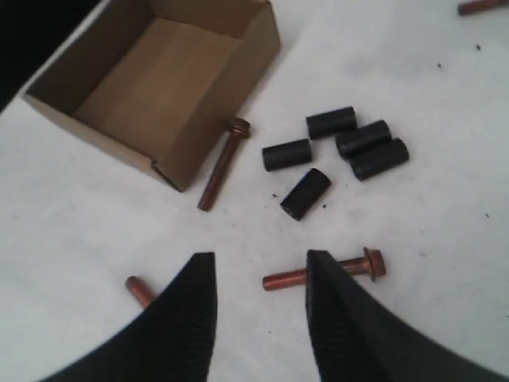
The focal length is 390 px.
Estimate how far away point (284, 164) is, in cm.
28.6
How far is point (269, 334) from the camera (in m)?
0.25
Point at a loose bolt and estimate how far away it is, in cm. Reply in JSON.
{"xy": [289, 279], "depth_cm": 25.2}
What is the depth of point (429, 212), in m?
0.26
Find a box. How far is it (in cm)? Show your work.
Position in the image: (159, 79)
Edges: (95, 19), (238, 111)
Size in the image = sqrt((238 - 95)^2 + (111 - 19)^2) = 170 px
Physical size ≈ 15.2 cm
Depth = focal length * physical size / size in the image = 390 * 15.2 / 170 = 34.9 cm
